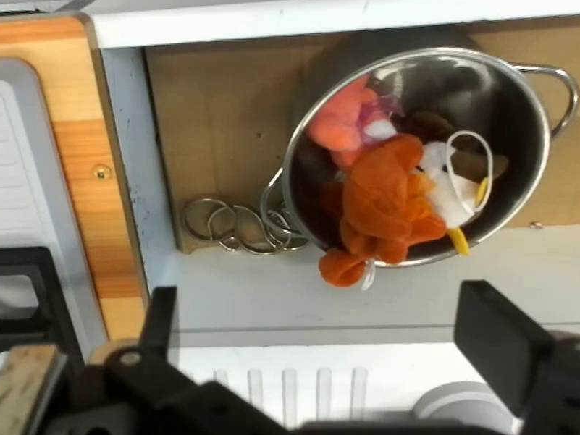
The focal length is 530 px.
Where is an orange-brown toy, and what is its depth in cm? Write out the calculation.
Position in the image: (390, 220)
Endpoints: (352, 167), (396, 263)
Span in pixels = √((396 − 352)² + (263 − 167)²) = 106 px
Real span ≈ 5.2 cm
Distance from the camera = focal length × real span ÷ span in pixels = 530 × 5.2 ÷ 106 = 26.0 cm
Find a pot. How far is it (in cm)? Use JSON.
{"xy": [448, 79], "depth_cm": 23.5}
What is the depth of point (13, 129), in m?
0.195
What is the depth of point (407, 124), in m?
0.266
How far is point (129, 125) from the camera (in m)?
0.244
